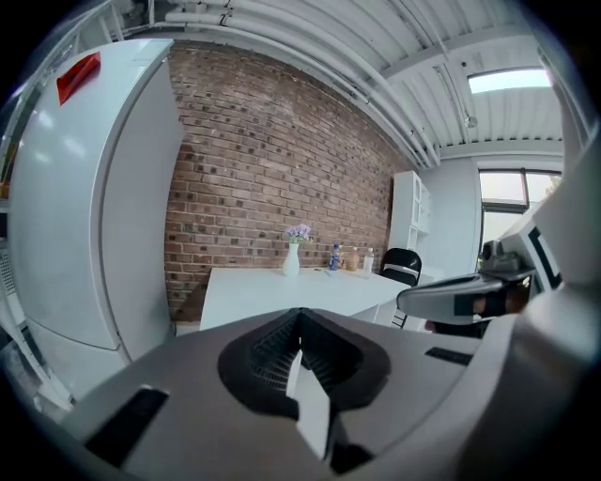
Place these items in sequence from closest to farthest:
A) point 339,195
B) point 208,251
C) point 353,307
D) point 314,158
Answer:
point 353,307 < point 208,251 < point 314,158 < point 339,195

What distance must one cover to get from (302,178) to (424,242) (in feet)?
7.67

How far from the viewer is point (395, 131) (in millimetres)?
1428

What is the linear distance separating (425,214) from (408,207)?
0.72 meters

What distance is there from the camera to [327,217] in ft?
3.81

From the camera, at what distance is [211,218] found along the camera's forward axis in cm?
75.2

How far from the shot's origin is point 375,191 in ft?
4.79

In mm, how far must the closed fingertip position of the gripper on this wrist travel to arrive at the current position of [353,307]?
551

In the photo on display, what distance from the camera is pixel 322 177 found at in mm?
1091

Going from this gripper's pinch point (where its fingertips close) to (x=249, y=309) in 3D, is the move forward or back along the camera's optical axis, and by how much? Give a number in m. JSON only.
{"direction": "forward", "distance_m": 0.341}

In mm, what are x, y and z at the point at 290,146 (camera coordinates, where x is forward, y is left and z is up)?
(926, 75, 694)

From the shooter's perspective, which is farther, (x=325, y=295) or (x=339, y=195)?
(x=339, y=195)

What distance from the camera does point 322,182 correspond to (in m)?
1.10

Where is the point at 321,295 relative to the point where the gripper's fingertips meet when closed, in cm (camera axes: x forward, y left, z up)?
(54.5, -9.2, -21.1)

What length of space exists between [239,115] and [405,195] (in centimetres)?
184.3

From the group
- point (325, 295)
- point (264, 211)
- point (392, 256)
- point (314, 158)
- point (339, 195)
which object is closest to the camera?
point (325, 295)

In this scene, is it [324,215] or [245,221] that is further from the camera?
[324,215]

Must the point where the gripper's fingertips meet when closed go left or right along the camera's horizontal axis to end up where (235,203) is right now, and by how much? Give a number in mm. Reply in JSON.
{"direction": "left", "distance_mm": 410}

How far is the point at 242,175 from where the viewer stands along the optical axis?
804 millimetres

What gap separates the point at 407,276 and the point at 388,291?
0.83 meters

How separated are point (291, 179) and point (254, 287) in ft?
2.45

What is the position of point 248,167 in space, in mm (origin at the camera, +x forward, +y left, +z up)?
(814, 333, 464)

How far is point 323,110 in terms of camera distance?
1.02 m

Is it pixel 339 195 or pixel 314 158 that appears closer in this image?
pixel 314 158

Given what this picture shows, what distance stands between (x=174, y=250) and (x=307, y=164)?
42.16 inches

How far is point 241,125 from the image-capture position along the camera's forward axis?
2.442 feet

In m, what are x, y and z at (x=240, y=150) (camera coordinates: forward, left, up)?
(0.774, 0.381, 0.571)
